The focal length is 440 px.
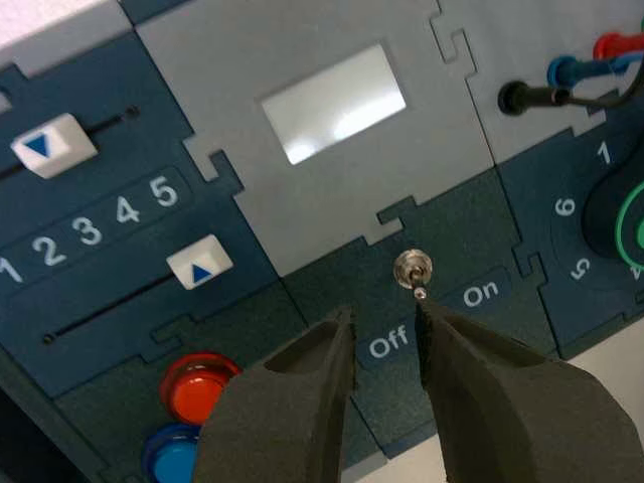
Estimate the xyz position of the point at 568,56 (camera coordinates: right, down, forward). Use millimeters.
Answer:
(97, -73, 164)

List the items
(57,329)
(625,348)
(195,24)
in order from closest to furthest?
(195,24)
(57,329)
(625,348)

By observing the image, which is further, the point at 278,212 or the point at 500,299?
the point at 500,299

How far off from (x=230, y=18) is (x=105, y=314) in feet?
0.382

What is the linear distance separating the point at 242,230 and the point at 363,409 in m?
0.098

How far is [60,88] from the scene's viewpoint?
0.149m

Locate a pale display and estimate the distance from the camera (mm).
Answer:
(332, 100), 160 mm

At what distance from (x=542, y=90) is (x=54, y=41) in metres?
0.160

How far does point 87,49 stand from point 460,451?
16.3 cm

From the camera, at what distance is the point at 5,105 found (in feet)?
0.485

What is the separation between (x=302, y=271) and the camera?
17.6 cm

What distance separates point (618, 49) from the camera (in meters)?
0.159

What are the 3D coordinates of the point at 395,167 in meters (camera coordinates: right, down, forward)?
(0.029, -0.029, 0.170)

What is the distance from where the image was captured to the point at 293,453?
0.068 m

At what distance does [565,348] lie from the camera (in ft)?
0.668

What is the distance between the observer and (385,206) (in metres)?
0.173

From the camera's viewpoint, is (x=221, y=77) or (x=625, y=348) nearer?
(x=221, y=77)

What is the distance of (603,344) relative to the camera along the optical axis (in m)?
0.311
